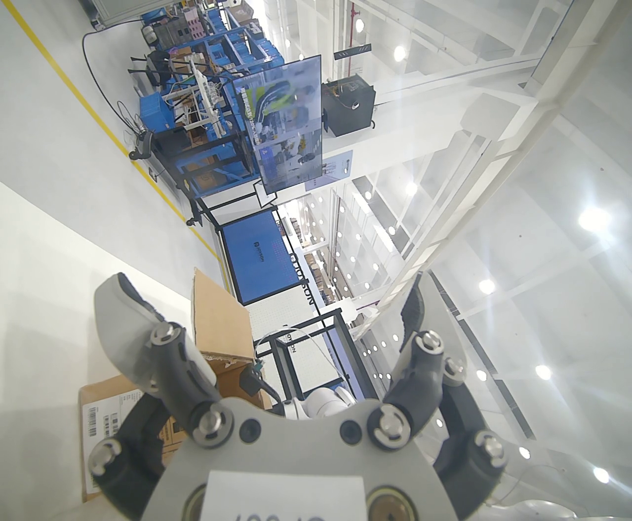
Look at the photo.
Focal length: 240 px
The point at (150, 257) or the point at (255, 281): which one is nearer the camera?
The point at (150, 257) is the nearer one.
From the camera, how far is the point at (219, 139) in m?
Depth: 2.49m.
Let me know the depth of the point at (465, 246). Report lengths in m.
4.80m, roughly.
